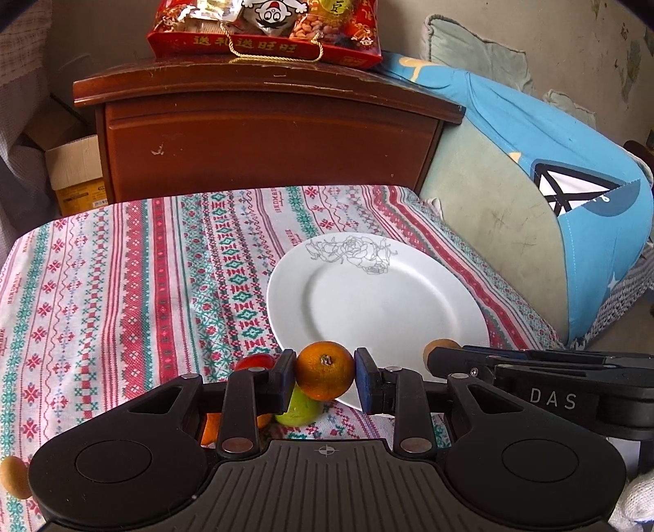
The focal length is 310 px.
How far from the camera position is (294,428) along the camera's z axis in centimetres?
18.0

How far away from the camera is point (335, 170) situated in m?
0.38

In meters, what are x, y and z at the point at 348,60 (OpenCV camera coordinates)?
(0.036, -0.398, 0.443)

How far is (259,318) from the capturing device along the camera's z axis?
0.24m

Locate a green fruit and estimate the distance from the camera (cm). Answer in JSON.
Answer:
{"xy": [301, 411], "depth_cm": 16.9}

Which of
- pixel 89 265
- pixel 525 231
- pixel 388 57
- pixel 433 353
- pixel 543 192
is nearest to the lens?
pixel 433 353

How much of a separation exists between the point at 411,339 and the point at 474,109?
13.15 inches

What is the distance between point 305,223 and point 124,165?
226mm

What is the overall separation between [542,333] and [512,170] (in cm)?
20.1

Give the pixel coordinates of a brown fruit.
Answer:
(440, 343)

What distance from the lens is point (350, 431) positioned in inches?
7.23

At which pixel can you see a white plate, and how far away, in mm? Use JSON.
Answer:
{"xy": [380, 303], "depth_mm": 274}

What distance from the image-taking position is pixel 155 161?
284 millimetres

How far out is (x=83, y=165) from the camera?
0.33 metres

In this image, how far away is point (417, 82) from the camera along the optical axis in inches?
16.78

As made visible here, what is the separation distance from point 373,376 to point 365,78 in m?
0.33

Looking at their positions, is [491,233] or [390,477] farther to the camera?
[491,233]

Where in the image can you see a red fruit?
(256, 362)

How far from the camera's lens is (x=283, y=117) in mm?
306

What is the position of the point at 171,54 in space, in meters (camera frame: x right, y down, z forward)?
(-0.268, -0.390, 0.362)

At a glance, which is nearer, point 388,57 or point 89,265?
point 89,265
